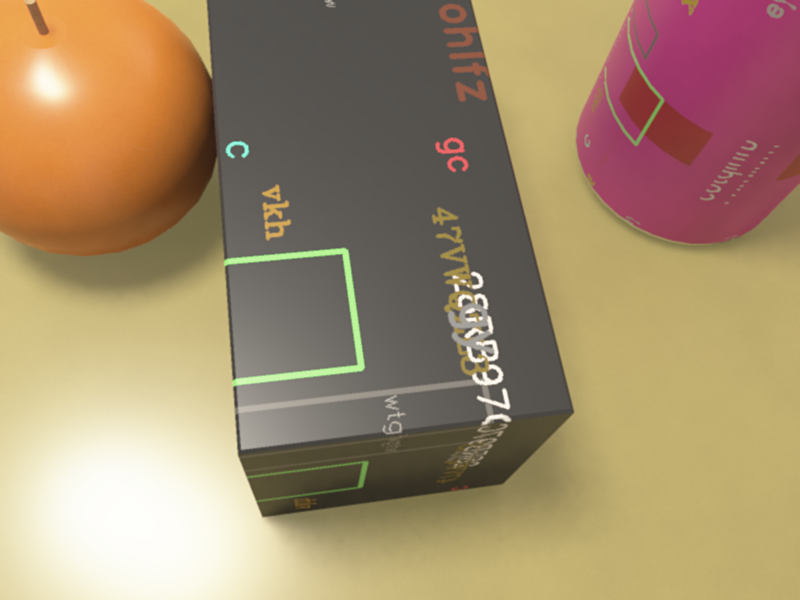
> At what distance from the camera does the box at pixel (374, 255) appear?
A: 10 cm
B: 17 cm
B
> If I'm looking through this camera, how far away is the point at (567, 69)?
A: 56 cm
B: 30 cm
C: 107 cm
B
> Let me know the depth of the point at (721, 34).
A: 29 cm
B: 19 cm
B
> In terms of distance from the camera, does the point at (29, 285) exceed the point at (320, 258)?
A: No
B: Yes
B
> What's the camera depth reading for the point at (548, 315)?
A: 5 cm
B: 17 cm
C: 3 cm
D: 9 cm
B
> What distance is there between the point at (567, 69) and the box at pixel (374, 255)?
A: 11 cm
B: 16 cm
C: 7 cm
D: 24 cm
B
> Find the distance between the point at (622, 150) and the camera.
A: 25 cm
B: 41 cm
A
> How far away does the point at (127, 257) sit from the point where this was shot?
A: 12 cm
B: 25 cm
B
